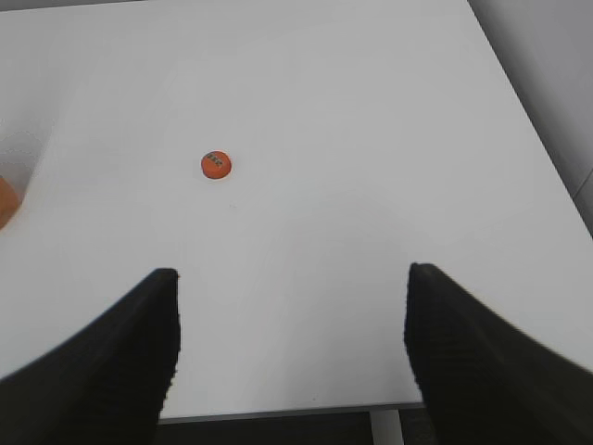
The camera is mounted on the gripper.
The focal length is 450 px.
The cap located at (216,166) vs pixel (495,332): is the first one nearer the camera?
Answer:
no
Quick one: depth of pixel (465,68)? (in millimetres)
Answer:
~551 millimetres
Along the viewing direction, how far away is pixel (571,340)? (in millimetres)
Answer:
~350 millimetres
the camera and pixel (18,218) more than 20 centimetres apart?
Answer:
yes
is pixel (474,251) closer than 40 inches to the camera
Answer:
yes
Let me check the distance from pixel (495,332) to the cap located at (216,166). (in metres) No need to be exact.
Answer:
~0.40 metres
